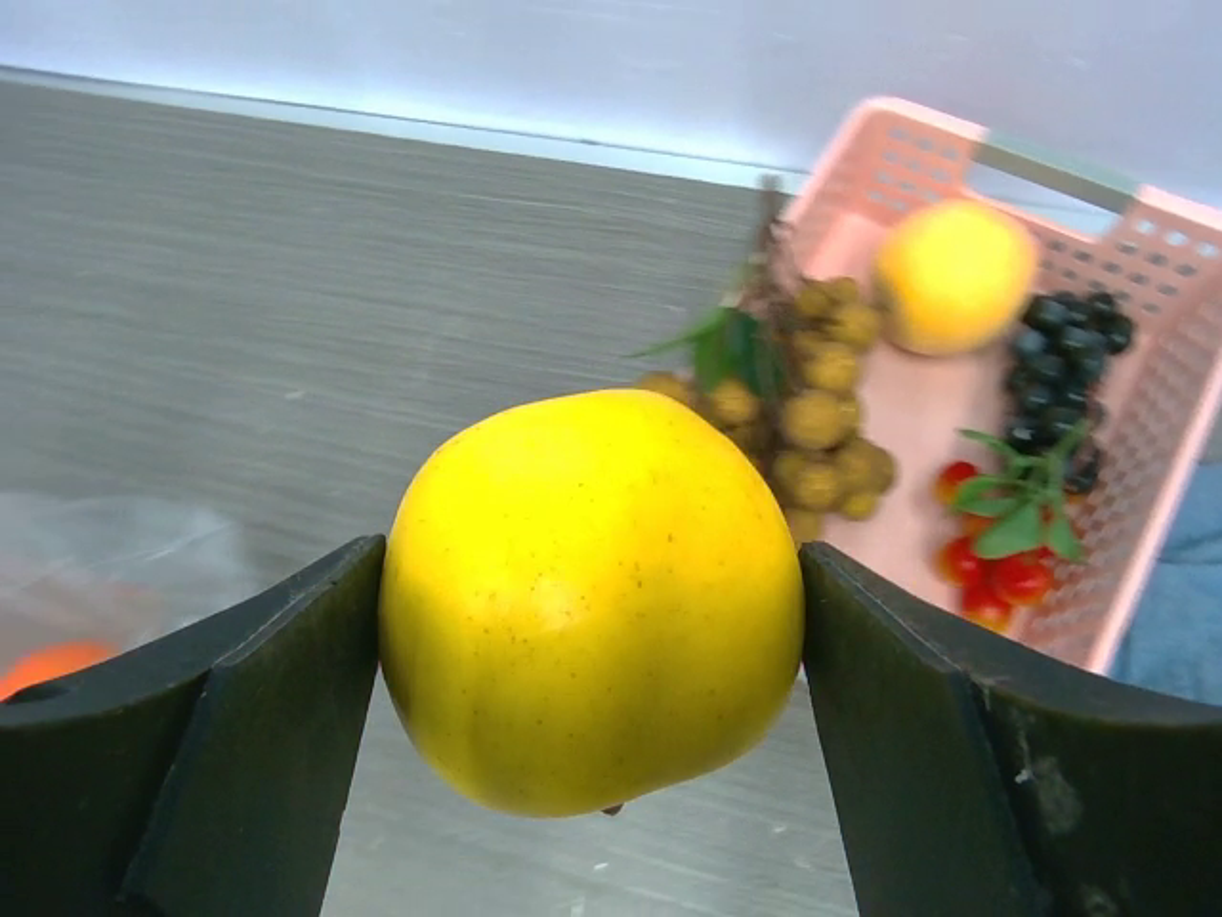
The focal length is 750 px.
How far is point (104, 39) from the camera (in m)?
0.573
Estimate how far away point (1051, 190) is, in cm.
41.9
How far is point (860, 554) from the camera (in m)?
0.393
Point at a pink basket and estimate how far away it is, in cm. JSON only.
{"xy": [898, 157], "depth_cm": 41.2}
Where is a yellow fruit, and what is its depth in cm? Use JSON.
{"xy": [592, 606], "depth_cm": 10.9}
